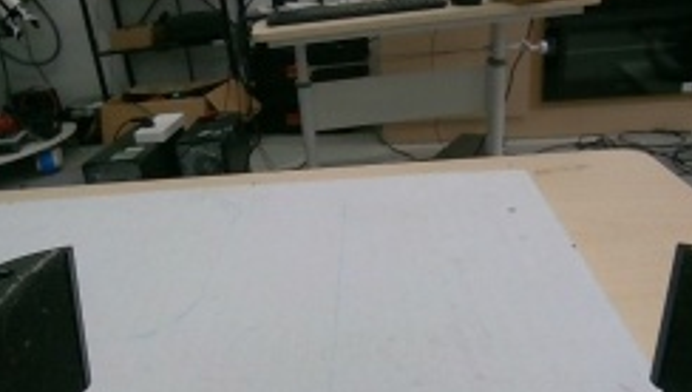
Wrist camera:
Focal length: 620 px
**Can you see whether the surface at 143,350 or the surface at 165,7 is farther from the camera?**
the surface at 165,7

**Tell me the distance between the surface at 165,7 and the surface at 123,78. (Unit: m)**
0.47m

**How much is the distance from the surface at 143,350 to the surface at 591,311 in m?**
0.20m

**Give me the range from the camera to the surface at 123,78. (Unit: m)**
3.53m

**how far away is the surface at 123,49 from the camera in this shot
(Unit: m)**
3.31m

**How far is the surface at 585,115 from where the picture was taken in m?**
2.85m

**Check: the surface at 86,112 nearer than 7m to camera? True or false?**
true

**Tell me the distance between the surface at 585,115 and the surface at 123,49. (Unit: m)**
2.34m

